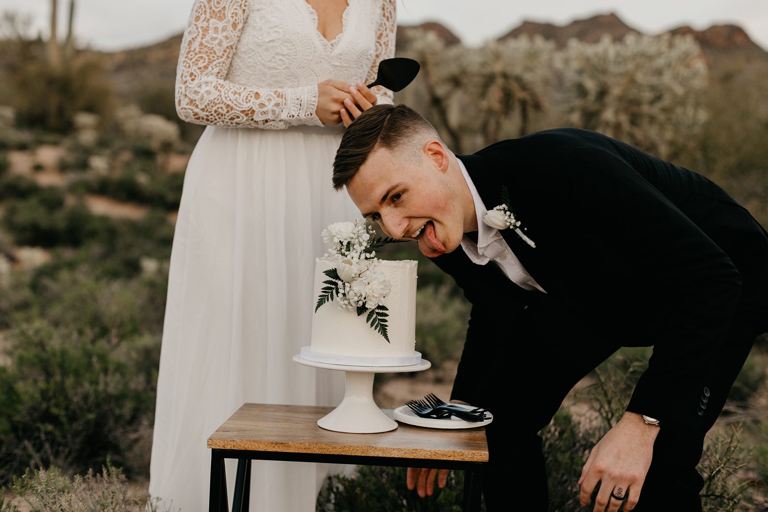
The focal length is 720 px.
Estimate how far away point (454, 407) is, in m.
2.201
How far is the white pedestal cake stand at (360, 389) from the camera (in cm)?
202.9
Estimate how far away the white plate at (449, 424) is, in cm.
207.4
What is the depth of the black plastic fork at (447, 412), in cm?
211.1
